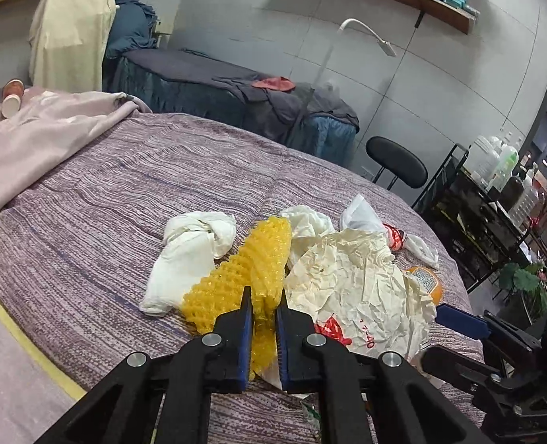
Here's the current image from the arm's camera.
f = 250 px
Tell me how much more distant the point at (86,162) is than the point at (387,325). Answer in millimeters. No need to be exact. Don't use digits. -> One hundred fifty millimetres
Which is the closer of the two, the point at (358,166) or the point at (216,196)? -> The point at (216,196)
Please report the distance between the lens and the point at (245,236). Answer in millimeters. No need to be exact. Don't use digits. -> Two hundred forty-six millimetres
